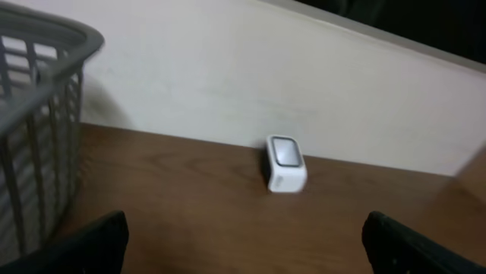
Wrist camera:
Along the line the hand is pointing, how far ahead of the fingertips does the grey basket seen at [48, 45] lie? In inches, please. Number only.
11.0

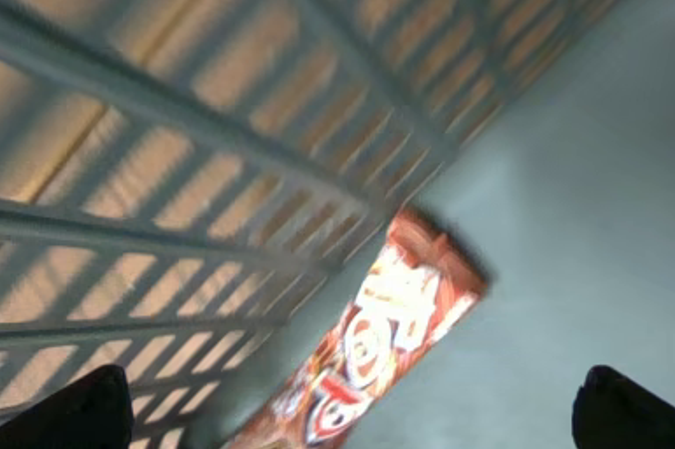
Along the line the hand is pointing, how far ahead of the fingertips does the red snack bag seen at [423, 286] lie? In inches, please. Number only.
6.1

